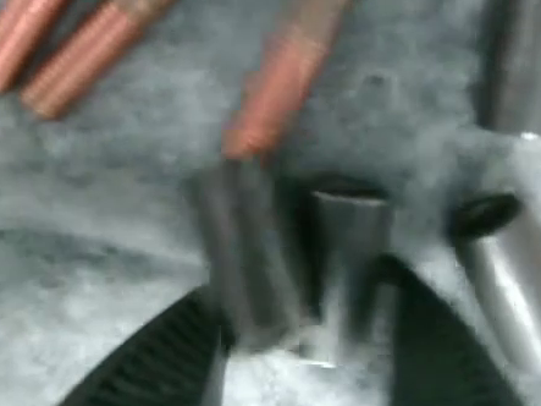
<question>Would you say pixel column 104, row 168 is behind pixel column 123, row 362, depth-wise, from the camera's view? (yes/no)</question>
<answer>Yes.</answer>
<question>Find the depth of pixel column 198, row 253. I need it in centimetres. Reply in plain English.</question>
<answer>Its depth is about 12.2 centimetres.</answer>
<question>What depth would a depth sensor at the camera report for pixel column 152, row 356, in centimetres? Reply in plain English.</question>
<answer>The camera is 9.7 centimetres from pixel column 152, row 356.</answer>
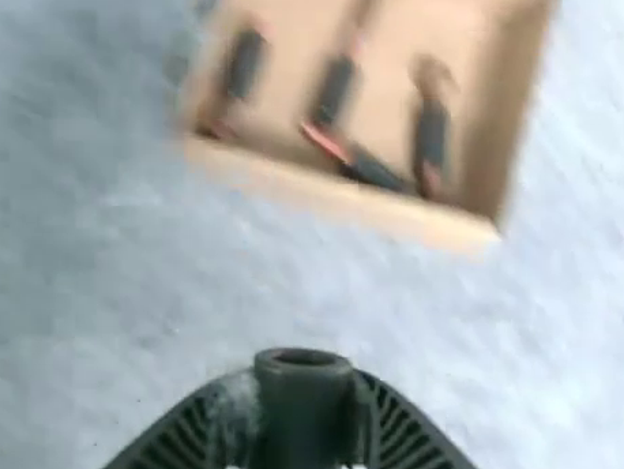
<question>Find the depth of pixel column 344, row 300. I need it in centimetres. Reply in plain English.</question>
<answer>Its depth is about 31.5 centimetres.</answer>
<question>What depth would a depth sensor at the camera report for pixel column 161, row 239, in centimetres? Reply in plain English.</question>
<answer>The camera is 31.0 centimetres from pixel column 161, row 239.</answer>
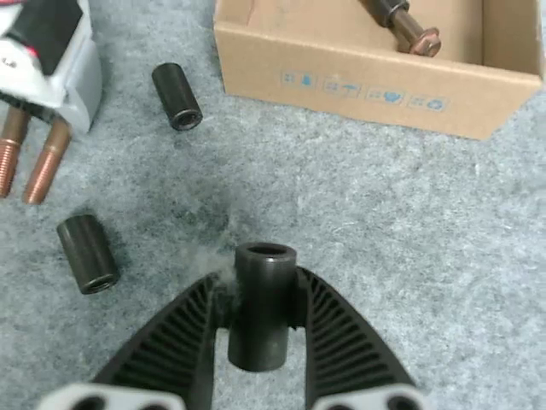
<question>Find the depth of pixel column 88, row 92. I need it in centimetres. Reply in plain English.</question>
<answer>Its depth is about 17.9 centimetres.</answer>
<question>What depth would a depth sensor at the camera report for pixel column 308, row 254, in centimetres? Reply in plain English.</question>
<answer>The camera is 19.3 centimetres from pixel column 308, row 254.</answer>
